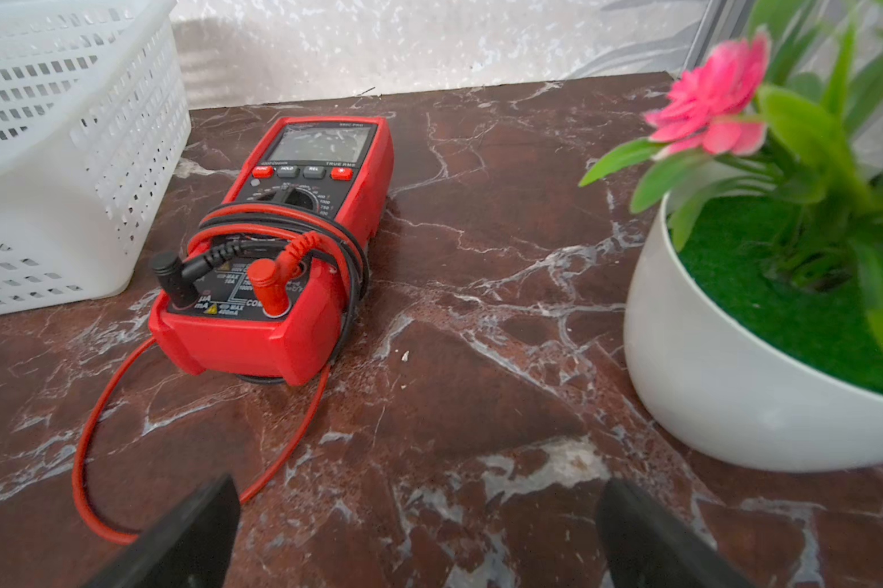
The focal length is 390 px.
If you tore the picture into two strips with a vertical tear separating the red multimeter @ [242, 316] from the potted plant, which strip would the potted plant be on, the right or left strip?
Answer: right
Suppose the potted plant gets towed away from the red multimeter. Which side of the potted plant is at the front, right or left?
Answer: right
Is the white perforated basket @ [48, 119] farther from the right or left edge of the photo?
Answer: right
